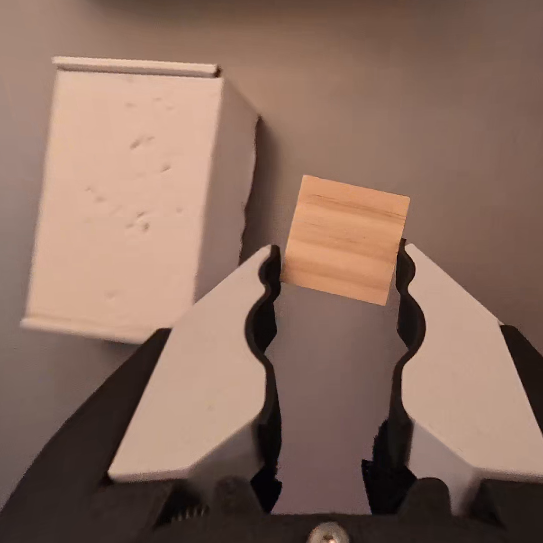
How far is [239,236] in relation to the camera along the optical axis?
0.859ft

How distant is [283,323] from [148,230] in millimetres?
99

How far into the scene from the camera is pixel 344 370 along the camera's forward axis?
0.241 metres

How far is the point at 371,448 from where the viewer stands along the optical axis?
0.233m

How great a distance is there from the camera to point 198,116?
225 millimetres

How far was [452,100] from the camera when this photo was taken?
0.741 ft

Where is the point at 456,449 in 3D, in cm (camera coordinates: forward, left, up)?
(6.0, -3.2, -3.1)

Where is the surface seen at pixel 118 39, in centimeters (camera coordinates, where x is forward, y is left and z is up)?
(31.0, 10.6, 16.9)

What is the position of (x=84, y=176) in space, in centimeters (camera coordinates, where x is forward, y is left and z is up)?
(24.7, 10.4, 5.4)

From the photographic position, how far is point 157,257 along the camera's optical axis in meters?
0.229

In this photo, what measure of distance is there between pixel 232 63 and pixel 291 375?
21.9 centimetres

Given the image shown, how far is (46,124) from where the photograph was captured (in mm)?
327

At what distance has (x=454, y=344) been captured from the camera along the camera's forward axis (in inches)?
3.18

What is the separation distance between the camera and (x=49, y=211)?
0.830ft
